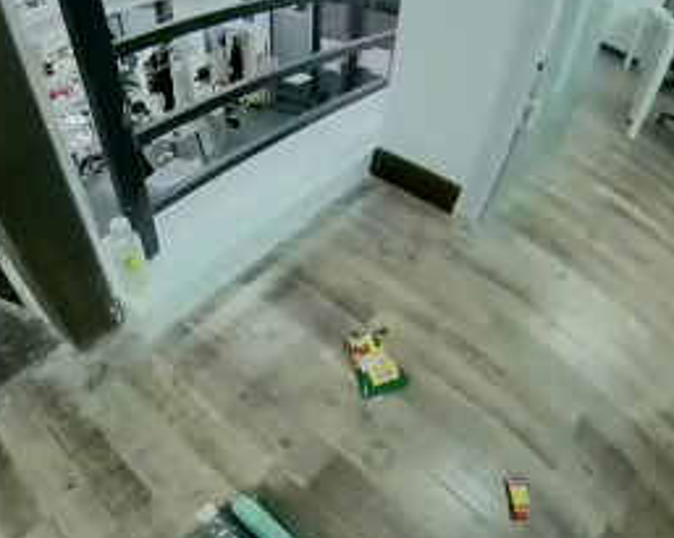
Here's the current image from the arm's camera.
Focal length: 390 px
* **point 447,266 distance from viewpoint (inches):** 48
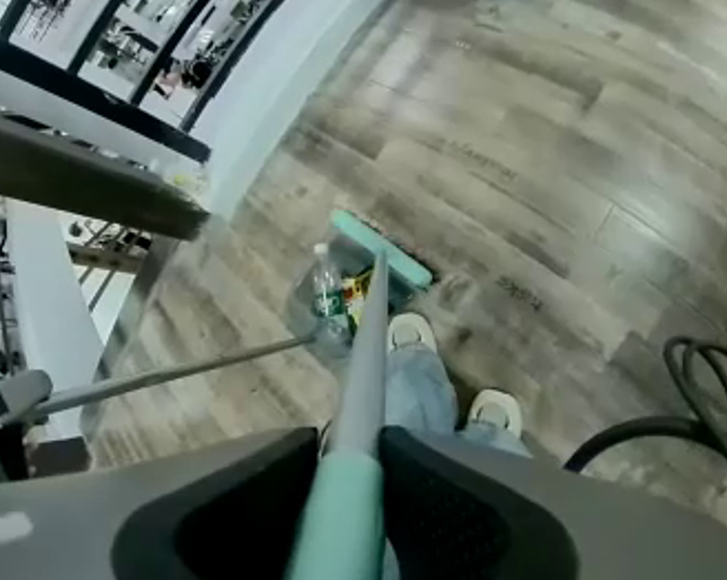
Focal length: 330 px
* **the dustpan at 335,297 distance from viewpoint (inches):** 31
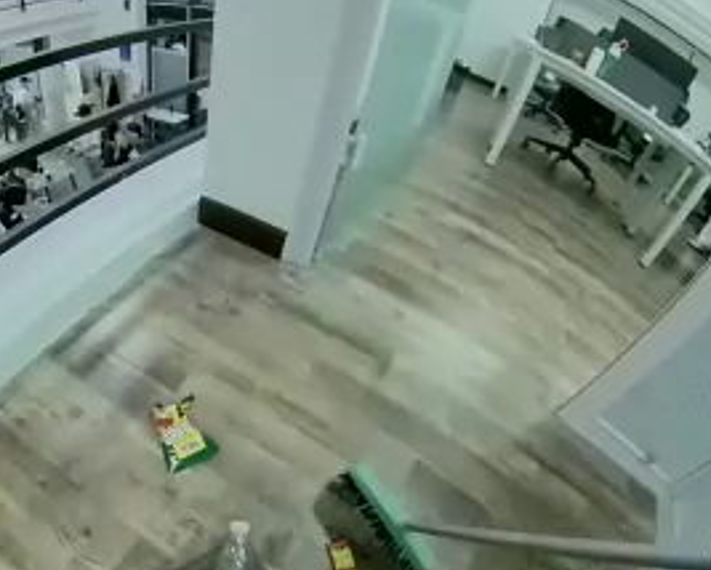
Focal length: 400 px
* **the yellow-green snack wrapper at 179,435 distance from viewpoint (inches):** 28
